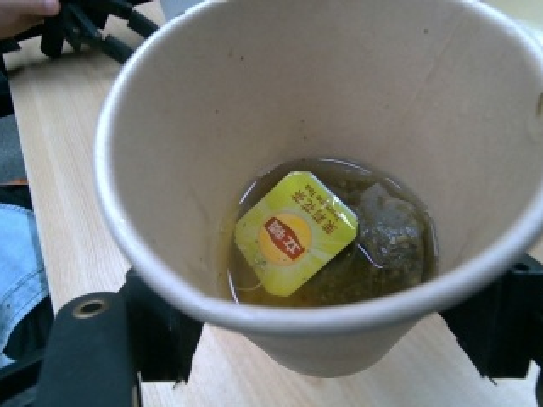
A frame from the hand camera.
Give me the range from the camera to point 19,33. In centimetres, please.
44.2 cm
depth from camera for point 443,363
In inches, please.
7.6 in
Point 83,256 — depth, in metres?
0.268 m
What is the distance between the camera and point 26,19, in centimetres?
42.4 cm
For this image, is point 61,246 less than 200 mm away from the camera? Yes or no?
No
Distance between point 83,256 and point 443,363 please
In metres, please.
0.244 m
